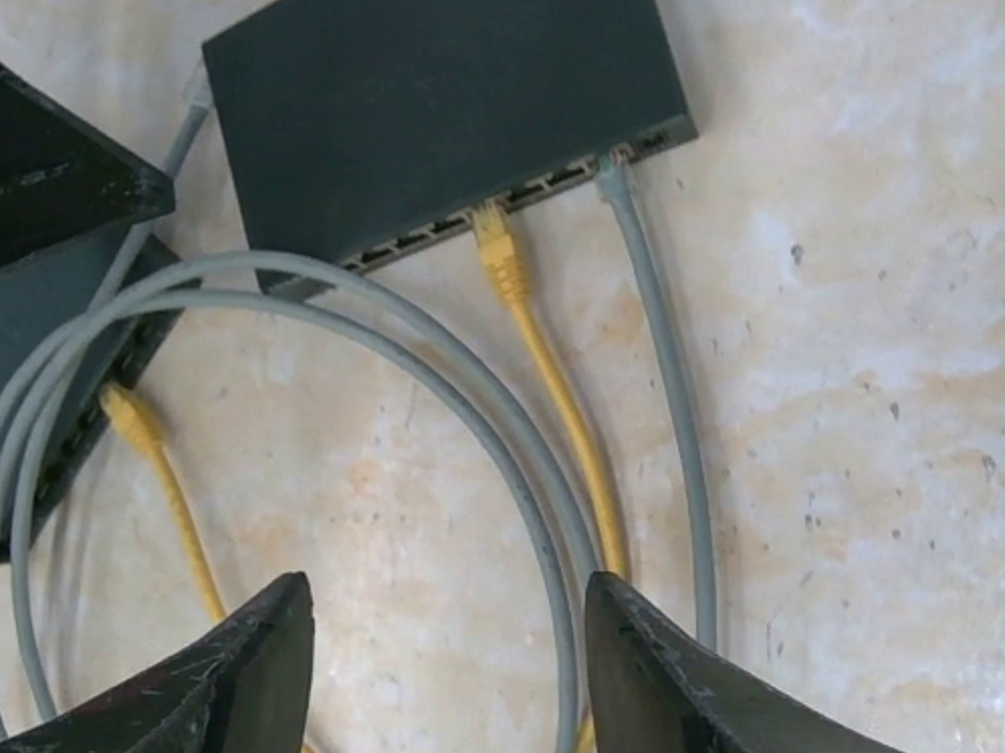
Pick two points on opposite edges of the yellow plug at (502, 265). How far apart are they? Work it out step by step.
Actual size ≈ 3.5 cm
Opposite edges: (483, 205), (516, 305)
Size in the image = √((516 − 483)² + (305 − 205)²) = 105 px
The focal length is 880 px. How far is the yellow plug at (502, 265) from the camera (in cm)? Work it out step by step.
Distance from the camera = focal length × actual size ÷ size in the image = 880 × 3.5 ÷ 105 = 29.3 cm
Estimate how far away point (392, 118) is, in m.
0.30
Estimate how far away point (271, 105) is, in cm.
31.4
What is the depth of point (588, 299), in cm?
29.6
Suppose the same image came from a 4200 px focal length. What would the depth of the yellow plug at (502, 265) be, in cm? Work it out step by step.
Distance from the camera = focal length × actual size ÷ size in the image = 4200 × 3.5 ÷ 105 = 140.0 cm
